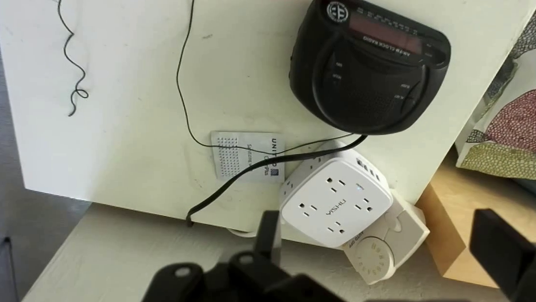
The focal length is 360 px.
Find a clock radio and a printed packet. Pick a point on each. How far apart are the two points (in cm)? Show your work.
Clock radio: at (369, 87), depth ~ 30.7 cm
Printed packet: at (241, 158), depth ~ 39.7 cm
Difference in the image plane ~ 14.0 cm
Depth difference = 39.7 - 30.7 = 9.0 cm
Straight-line distance = sqrt(difference in the image plane**2 + depth difference**2) = sqrt(14.0**2 + 9.0**2) = 16.6 cm
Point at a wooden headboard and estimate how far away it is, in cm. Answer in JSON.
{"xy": [459, 215], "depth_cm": 43.3}
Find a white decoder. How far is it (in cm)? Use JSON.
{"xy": [336, 202], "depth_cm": 39.1}
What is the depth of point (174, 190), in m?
0.424
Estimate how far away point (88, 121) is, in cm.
36.9
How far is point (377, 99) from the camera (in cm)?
31.6
